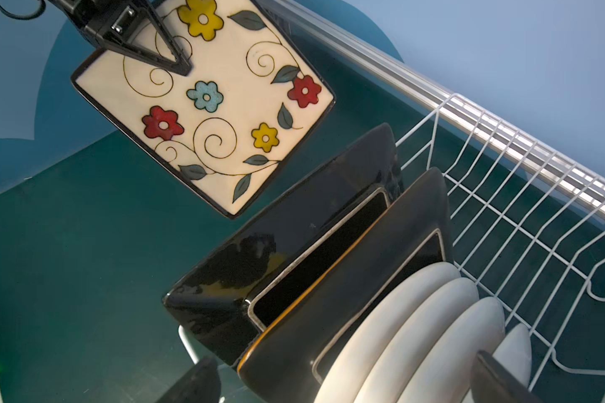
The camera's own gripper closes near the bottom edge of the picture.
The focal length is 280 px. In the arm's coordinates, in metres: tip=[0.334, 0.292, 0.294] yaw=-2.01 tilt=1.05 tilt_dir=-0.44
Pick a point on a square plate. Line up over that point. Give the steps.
Square plate: pixel (220, 122)
Going straight down, the gripper lands at: (336, 384)
Offset right in the image ≈ -0.136 m
Offset up in the image ≈ 0.249 m
Image right, in the arm's axes = (cos(yaw), sin(yaw)) = (cos(-2.01), sin(-2.01)) = (-0.425, -0.905)
Image up, in the arm's axes = (-sin(yaw), cos(yaw)) = (0.905, -0.425)
Move = offset right × image right + offset up × image up = -0.136 × (-0.425, -0.905) + 0.249 × (0.905, -0.425) = (0.283, 0.017) m
Goal = tip + move = (0.334, 0.292) + (0.283, 0.017) = (0.617, 0.309) m
Distance to move = √(0.283² + 0.017²) = 0.284 m
Lined up already (within 0.02 m)? 0.284 ≥ 0.02, so no
